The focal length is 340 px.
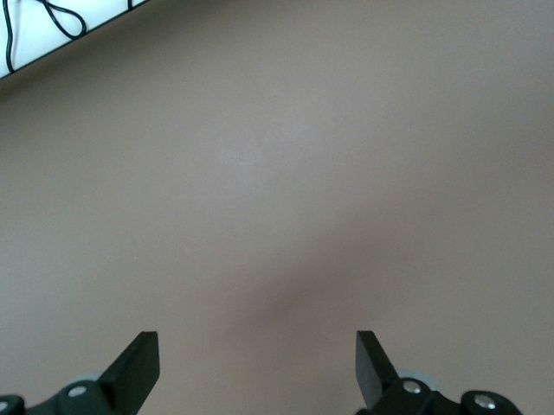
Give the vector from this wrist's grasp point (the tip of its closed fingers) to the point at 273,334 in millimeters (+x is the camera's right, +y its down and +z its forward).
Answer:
(-1, 142, 391)

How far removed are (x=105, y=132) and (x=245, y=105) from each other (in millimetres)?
230

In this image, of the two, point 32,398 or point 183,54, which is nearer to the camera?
point 183,54

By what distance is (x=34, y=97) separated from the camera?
0.535 m

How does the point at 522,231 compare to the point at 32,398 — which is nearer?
the point at 522,231

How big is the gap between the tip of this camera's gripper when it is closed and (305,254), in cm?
38.2

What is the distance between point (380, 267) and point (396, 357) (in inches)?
6.09

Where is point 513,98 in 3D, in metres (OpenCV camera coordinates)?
(0.362, -0.175, 0.514)

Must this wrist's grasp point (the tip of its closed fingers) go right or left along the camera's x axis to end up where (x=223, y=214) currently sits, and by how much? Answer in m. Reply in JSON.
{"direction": "left", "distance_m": 0.080}

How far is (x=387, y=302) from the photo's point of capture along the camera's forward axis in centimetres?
54.4

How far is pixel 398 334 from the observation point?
1.797 feet

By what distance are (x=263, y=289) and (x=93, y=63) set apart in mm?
452

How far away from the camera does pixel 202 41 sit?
1.705 feet

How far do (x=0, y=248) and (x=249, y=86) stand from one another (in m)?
0.493

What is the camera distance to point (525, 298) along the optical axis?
1.762 ft

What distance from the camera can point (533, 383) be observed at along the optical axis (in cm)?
54.6

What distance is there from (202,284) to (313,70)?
0.384 meters

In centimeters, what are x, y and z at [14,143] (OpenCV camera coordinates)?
(-43.2, -11.0, 54.1)

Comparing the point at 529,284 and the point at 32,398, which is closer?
the point at 529,284

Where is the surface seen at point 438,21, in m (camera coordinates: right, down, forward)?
(0.242, -0.291, 0.507)

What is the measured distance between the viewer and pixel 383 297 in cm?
54.4

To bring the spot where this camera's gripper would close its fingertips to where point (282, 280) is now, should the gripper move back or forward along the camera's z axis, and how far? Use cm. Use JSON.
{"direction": "forward", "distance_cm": 38.3}

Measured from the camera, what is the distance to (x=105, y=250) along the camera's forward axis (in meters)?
0.550

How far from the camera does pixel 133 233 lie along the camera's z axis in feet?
1.794

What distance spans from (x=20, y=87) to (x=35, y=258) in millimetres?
279
